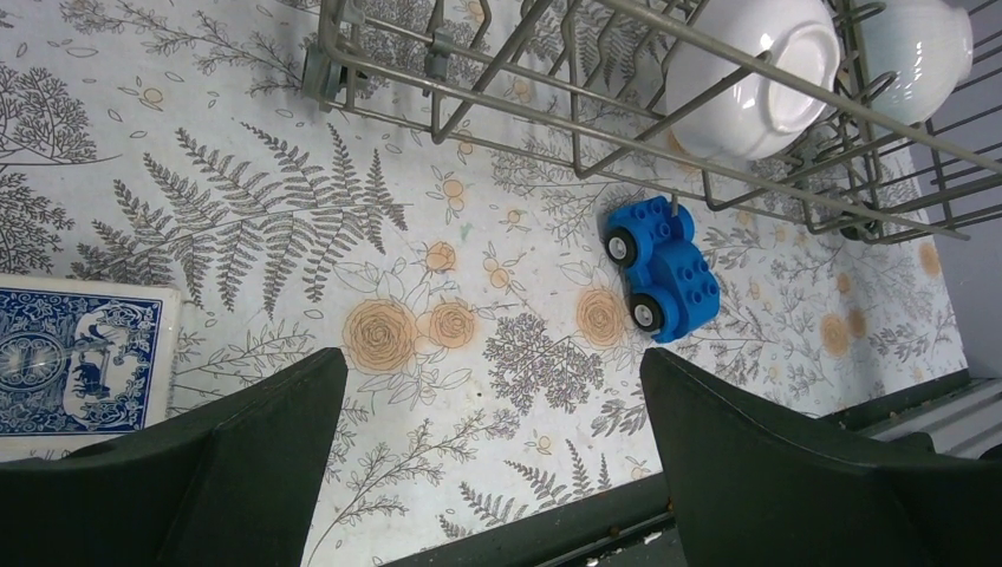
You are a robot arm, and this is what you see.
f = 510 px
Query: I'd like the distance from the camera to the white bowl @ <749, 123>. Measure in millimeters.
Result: Depth: 292 millimeters.
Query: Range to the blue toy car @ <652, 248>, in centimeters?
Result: Around 33.6 centimeters.
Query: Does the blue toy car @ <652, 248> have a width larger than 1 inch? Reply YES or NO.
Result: YES
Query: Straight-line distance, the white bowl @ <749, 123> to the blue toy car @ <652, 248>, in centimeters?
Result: Looks like 9.3 centimeters.
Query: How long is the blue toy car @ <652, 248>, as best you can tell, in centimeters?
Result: around 9.2 centimeters
